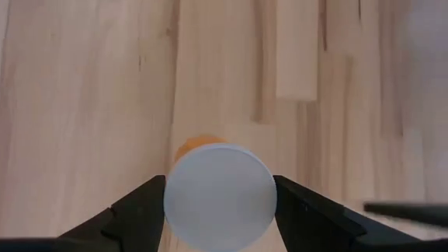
teleop here, will the white cap fit between the pads at 2 cm open? (yes/no)
no
Tell me the distance from the viewpoint to the white cap. (in cm) Use a full sentence.
From the lens, the white cap is about 9.7 cm away.
